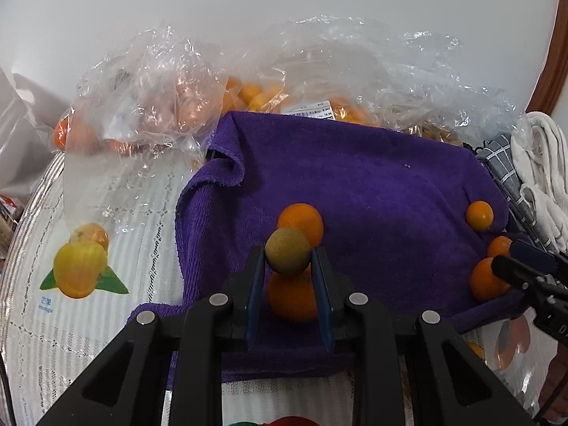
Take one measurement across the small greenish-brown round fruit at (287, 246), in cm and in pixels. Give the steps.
True size: about 2.4 cm
Opposite edges: (287, 227), (287, 275)
Size in pixels = 275 - 227 = 48 px
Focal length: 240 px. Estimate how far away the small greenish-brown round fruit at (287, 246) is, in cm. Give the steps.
Distance from the camera = focal length * true size / size in pixels = 240 * 2.4 / 48 = 12.0 cm
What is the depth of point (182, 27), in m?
0.24
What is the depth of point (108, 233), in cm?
15.1
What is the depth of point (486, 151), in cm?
29.1
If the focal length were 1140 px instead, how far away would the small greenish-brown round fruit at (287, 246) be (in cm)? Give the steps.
Distance from the camera = focal length * true size / size in pixels = 1140 * 2.4 / 48 = 57.0 cm
